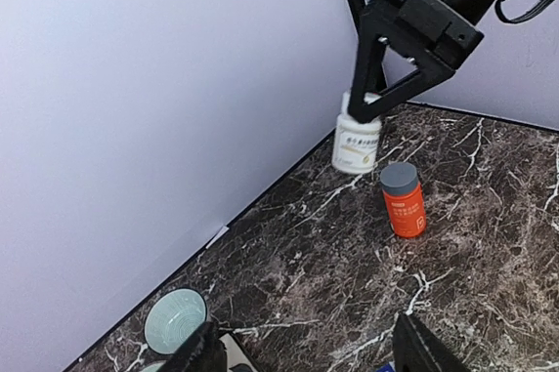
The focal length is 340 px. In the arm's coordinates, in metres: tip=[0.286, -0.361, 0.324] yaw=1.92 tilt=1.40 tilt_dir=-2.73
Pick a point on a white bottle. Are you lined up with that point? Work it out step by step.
White bottle: pixel (355, 149)
Spot straight below the gripper: below the picture
Error right in the picture ≈ 0.021 m
Error up in the picture ≈ 0.158 m
Picture right, in the arm's axes = (cos(yaw), sin(yaw)) = (cos(1.92), sin(1.92)) = (-0.342, 0.940)
Picture up, in the arm's axes = (-sin(yaw), cos(yaw)) = (-0.940, -0.342)
Move = error right * picture right + error up * picture up = 0.021 * (-0.342, 0.940) + 0.158 * (-0.940, -0.342) = (-0.156, -0.034) m
New position = tip + move = (0.286, -0.361) + (-0.156, -0.034) = (0.130, -0.395) m
Length of the move = sqrt((-0.156)^2 + (-0.034)^2) = 0.160 m
Lined up (within 0.02 m)? 0.160 >= 0.02, so no
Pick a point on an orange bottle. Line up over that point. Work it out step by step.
Orange bottle: pixel (401, 184)
Spot straight below the gripper: below the picture
Error right in the picture ≈ 0.061 m
Error up in the picture ≈ 0.282 m
Picture right, in the arm's axes = (cos(yaw), sin(yaw)) = (cos(1.92), sin(1.92)) = (-0.342, 0.940)
Picture up, in the arm's axes = (-sin(yaw), cos(yaw)) = (-0.940, -0.342)
Move = error right * picture right + error up * picture up = 0.061 * (-0.342, 0.940) + 0.282 * (-0.940, -0.342) = (-0.286, -0.039) m
New position = tip + move = (0.286, -0.361) + (-0.286, -0.039) = (0.000, -0.400) m
Length of the move = sqrt((-0.286)^2 + (-0.039)^2) = 0.289 m
Lined up to begin with (within 0.02 m)? 0.289 >= 0.02, so no
